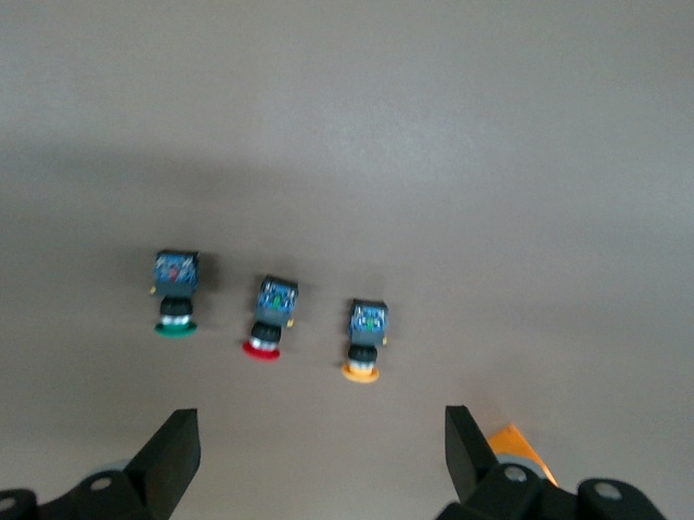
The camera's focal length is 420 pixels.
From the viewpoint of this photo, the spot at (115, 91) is 363 millimeters away.
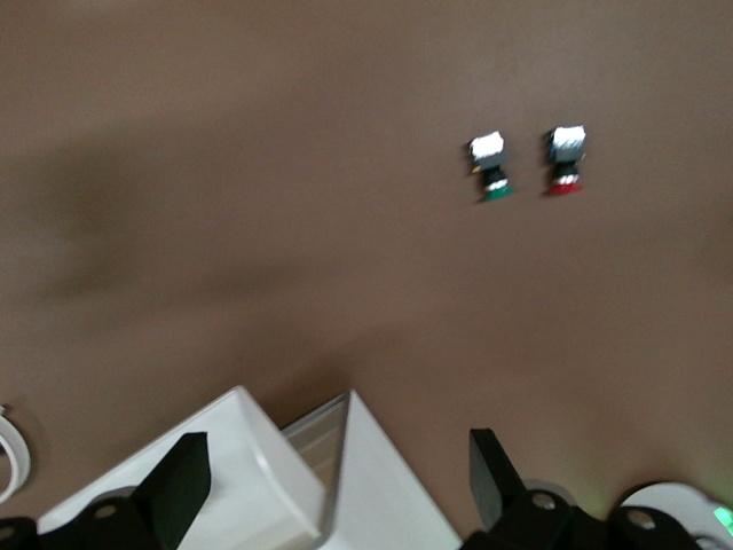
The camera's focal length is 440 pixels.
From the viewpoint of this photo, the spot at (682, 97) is 539 millimeters away.
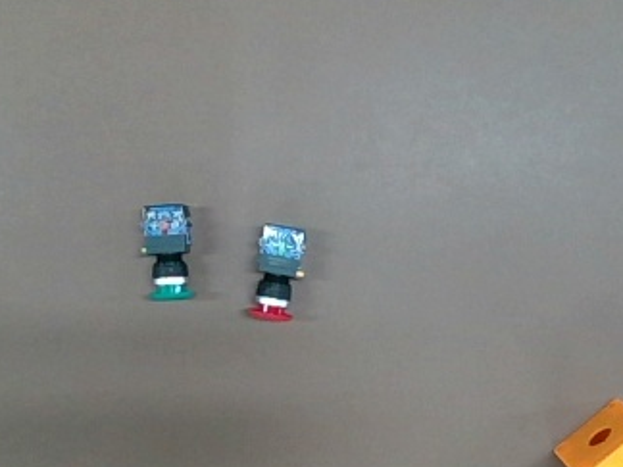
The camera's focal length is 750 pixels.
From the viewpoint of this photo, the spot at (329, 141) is 629 millimeters away.
